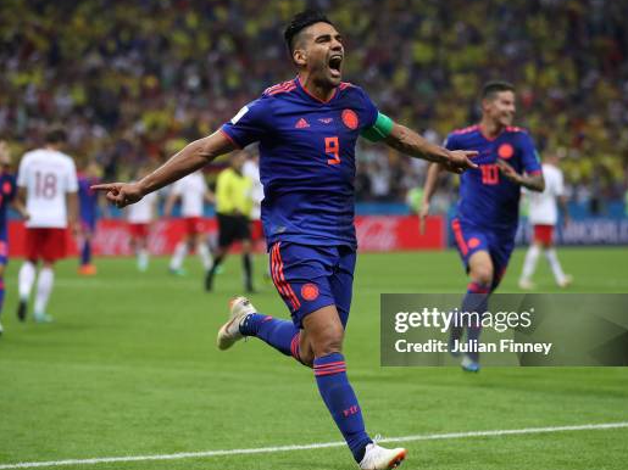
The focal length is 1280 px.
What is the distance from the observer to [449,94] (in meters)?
40.9

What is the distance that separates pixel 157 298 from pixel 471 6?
2575cm

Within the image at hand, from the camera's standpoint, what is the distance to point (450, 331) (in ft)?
38.5

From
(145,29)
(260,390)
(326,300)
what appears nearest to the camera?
(326,300)

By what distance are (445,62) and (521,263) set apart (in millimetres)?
12723

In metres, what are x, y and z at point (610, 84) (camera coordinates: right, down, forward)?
(10.02, -5.09, 43.35)

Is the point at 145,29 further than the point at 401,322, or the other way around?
the point at 145,29

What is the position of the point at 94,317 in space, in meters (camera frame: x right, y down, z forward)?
(-2.99, 1.12, 17.45)

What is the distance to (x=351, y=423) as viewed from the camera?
6.47m

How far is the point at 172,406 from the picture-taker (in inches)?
378

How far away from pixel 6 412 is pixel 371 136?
12.4ft

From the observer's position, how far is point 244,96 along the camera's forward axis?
127ft

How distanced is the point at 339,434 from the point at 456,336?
3.81 metres

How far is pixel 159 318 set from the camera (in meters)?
17.2

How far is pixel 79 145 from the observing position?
115ft

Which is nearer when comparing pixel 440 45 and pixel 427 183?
pixel 427 183

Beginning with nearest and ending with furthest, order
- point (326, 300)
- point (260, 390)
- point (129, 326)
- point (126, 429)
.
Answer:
point (326, 300) → point (126, 429) → point (260, 390) → point (129, 326)

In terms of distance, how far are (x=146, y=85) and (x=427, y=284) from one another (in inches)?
673

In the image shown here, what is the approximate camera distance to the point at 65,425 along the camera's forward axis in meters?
8.66

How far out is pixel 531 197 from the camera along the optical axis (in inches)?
970

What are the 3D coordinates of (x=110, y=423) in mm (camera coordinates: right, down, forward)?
(-1394, 1289, 8757)

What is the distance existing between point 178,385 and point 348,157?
446cm

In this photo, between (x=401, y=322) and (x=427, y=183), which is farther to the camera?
(x=427, y=183)
